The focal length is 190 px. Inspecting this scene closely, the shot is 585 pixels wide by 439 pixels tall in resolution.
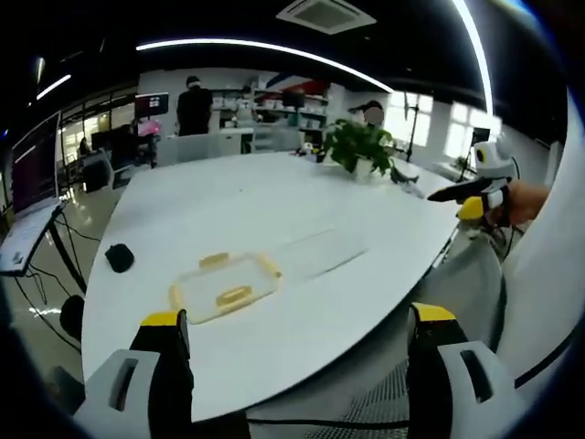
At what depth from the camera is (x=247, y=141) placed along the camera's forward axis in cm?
294.9

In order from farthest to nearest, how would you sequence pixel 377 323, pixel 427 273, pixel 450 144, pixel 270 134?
pixel 450 144 > pixel 270 134 > pixel 427 273 > pixel 377 323

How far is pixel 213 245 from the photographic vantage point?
1.323ft

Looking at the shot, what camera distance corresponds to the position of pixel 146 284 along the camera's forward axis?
0.274 meters

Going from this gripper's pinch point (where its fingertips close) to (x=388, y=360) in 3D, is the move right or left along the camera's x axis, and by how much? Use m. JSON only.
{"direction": "right", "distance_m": 0.135}

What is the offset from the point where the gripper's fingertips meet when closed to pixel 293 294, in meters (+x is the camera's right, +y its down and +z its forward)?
(-0.004, 0.078, 0.192)

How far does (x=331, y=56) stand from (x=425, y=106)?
10.054 feet

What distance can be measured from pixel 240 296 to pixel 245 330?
54 millimetres

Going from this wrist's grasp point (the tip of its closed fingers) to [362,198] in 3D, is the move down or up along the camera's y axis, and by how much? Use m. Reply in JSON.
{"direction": "up", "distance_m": 0.136}

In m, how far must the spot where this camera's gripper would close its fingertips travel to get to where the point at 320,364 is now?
0.171

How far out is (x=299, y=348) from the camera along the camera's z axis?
0.754ft

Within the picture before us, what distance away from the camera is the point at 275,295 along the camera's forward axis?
1.022 feet

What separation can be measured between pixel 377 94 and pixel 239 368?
7.092 m

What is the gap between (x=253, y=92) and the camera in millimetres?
4144

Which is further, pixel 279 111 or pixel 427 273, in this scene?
pixel 279 111

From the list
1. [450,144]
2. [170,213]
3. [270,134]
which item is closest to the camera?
[170,213]

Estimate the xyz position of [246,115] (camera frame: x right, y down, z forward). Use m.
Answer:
(-1.037, -2.104, 3.421)

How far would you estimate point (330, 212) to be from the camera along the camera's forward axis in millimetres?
592

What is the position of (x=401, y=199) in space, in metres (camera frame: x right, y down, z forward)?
(0.458, -0.089, 0.766)

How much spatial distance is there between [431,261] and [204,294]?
527 mm

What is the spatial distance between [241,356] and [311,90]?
6600 millimetres

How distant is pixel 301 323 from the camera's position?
0.879 feet

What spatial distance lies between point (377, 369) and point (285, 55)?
555.9 cm

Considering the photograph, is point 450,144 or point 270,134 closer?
point 270,134

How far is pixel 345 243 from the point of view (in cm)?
45.7

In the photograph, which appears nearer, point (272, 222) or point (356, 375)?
point (356, 375)

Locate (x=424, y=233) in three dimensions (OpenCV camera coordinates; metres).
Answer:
(0.411, 0.044, 0.532)
